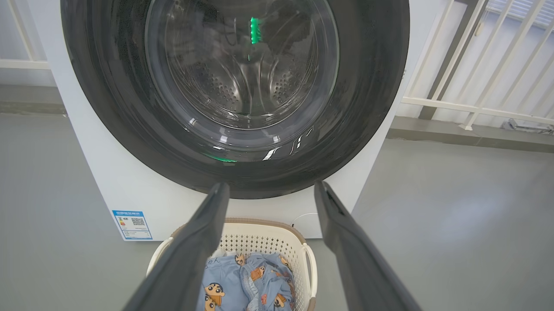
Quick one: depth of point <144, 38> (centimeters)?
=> 30.7 cm from the camera.
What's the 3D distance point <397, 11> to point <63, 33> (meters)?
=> My estimate is 0.432 m.
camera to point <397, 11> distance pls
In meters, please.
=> It's about 0.266 m away.
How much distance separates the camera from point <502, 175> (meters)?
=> About 1.055 m.
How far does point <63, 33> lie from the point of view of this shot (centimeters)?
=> Point <63, 33> sits about 26.6 cm away.
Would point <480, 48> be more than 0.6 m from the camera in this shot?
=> yep
